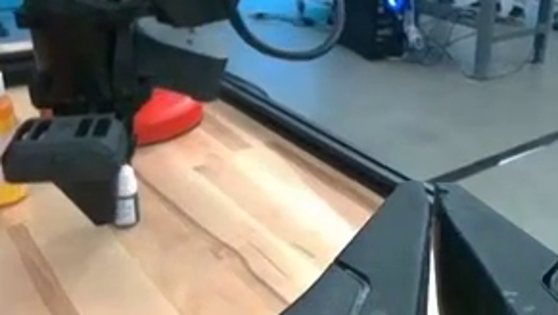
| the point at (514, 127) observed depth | 2.5 metres |
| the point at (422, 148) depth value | 2.3 metres |
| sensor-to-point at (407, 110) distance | 2.7 metres |
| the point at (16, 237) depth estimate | 0.5 metres |
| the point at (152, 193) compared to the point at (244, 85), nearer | the point at (152, 193) |
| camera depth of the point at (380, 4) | 3.2 metres |
